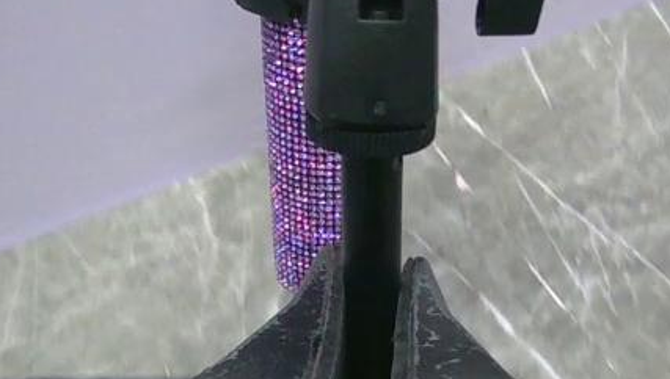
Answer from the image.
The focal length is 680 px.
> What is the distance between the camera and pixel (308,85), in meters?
0.103 m.
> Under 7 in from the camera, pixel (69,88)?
No.
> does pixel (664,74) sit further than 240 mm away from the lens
Yes.
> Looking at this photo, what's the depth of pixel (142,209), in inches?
17.9 in.
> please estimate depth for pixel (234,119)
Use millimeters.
457 mm.
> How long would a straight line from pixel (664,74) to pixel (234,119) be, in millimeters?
352 mm.
